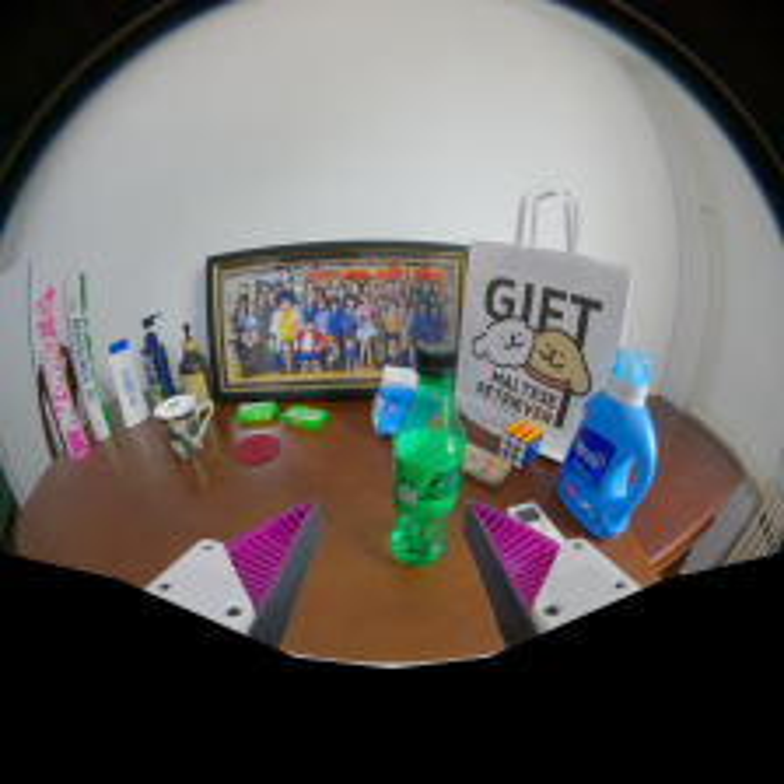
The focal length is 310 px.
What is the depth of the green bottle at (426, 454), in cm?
26.1
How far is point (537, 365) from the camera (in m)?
0.47
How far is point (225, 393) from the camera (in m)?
0.65
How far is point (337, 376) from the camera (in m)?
0.69
